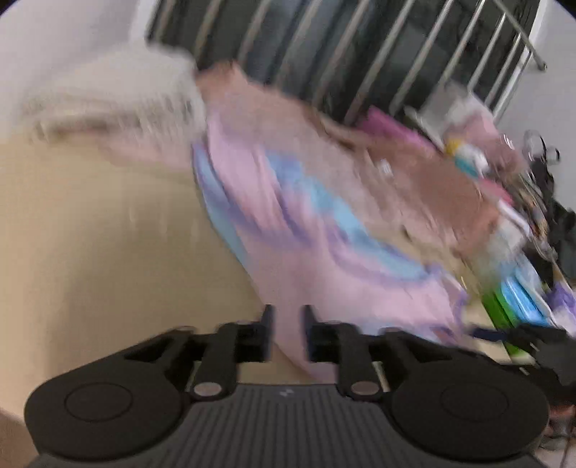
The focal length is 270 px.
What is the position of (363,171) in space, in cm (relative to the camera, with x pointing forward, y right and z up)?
(55.4, 16.8, 15.9)

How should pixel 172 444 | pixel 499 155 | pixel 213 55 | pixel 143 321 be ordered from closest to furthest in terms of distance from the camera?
pixel 172 444 → pixel 143 321 → pixel 499 155 → pixel 213 55

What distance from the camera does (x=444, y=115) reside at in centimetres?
66.5

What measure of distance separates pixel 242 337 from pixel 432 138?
78.5 cm

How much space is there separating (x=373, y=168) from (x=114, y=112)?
51.7 cm

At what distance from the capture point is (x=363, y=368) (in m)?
0.07

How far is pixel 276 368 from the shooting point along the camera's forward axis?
183mm

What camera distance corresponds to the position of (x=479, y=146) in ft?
1.67

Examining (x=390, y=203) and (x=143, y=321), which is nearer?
(x=143, y=321)

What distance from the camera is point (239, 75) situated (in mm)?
632

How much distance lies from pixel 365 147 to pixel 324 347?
65.4 centimetres

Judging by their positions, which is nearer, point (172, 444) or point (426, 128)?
point (172, 444)

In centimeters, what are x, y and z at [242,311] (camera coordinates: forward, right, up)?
(21.0, -3.5, -5.2)

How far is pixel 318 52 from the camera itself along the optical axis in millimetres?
694

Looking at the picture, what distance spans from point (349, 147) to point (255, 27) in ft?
1.46

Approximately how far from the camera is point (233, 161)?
38.4cm

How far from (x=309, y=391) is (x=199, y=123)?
41.1 cm

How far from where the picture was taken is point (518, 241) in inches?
15.29

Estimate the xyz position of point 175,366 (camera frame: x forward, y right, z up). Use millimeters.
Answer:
(67, -32, -34)

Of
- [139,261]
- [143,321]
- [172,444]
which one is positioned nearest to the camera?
[172,444]

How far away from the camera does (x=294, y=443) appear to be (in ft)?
0.14

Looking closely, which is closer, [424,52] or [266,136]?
[266,136]

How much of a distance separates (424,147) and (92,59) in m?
0.74
